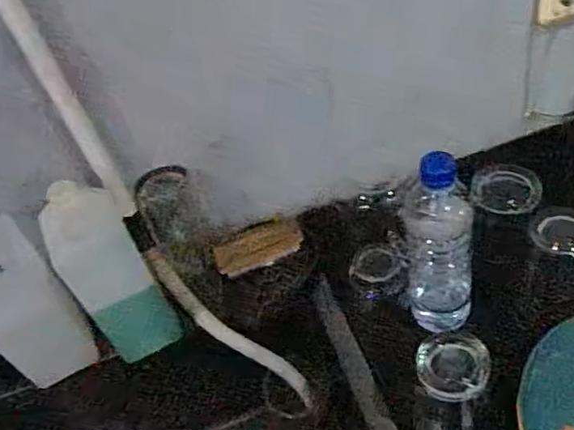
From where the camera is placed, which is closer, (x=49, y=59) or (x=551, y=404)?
(x=551, y=404)

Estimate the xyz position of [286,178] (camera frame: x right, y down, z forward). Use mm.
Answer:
(3, -50, 793)

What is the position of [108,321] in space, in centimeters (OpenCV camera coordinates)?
(-19.9, 12.3, 68.0)

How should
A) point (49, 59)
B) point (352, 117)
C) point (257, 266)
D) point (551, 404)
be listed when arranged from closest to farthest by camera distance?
point (551, 404) < point (49, 59) < point (257, 266) < point (352, 117)

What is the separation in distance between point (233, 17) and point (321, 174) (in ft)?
0.81

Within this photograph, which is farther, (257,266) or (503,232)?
(257,266)

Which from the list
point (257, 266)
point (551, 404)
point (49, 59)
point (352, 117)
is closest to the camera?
point (551, 404)

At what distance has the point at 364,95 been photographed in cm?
79.2

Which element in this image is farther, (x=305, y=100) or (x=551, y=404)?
(x=305, y=100)

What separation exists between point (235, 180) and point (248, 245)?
0.10 m

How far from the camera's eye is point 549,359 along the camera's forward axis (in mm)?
475

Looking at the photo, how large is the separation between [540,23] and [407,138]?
0.24 m

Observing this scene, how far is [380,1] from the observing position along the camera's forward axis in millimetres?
736

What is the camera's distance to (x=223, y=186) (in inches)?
29.19

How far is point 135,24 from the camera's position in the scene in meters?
0.62

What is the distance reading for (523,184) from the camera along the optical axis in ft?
2.05

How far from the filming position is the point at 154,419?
0.78 meters

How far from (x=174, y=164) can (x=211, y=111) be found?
78 millimetres

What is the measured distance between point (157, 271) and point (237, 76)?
254 millimetres

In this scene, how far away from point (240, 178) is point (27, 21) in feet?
0.94

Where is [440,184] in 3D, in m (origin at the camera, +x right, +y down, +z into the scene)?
(0.137, -0.027, 0.482)

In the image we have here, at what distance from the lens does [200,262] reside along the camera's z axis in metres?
0.71

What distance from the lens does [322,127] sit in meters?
0.79
